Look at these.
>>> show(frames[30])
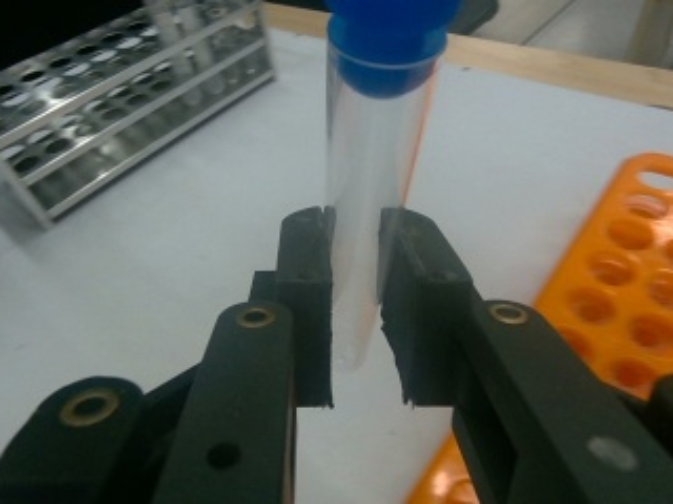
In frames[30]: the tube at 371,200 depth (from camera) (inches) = 2.9
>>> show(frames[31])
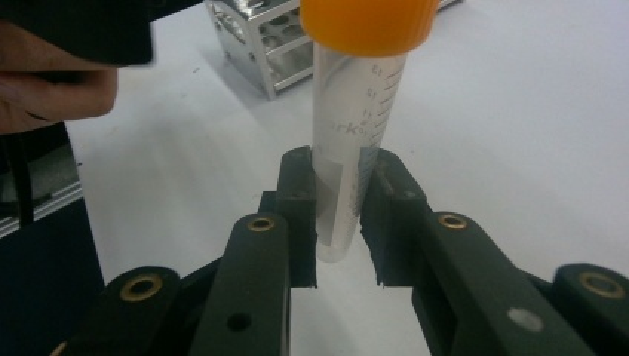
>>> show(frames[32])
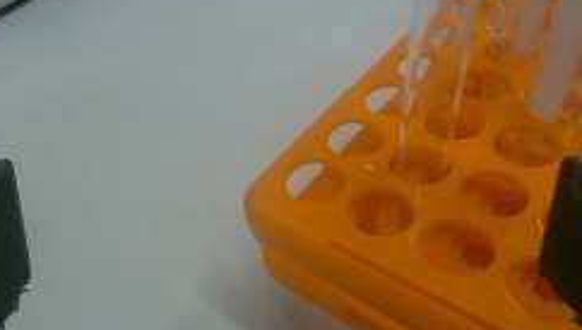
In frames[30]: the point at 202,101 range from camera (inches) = 15.2
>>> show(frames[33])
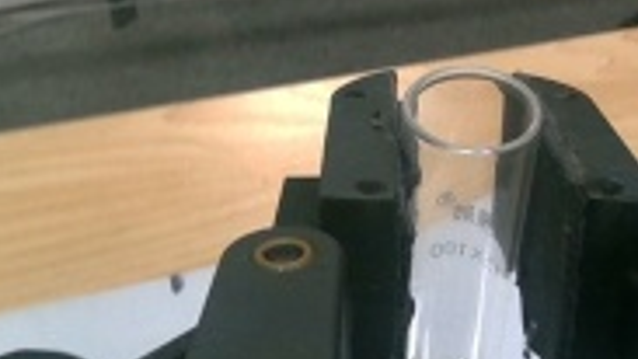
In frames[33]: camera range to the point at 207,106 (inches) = 13.2
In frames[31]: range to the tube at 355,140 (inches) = 2.8
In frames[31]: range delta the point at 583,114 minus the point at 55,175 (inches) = -37.4
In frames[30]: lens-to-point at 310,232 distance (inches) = 3.7
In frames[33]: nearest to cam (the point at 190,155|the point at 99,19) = point at 190,155
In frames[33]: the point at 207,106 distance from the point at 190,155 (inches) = 1.2
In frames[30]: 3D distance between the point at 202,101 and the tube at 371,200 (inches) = 13.9
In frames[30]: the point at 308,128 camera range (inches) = 14.5
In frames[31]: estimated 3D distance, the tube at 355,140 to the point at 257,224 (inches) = 1.2
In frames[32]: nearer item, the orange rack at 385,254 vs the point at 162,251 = orange rack at 385,254
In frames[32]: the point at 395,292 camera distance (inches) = 5.2
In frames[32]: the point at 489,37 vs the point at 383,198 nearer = point at 383,198
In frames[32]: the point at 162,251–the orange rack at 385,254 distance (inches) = 4.1
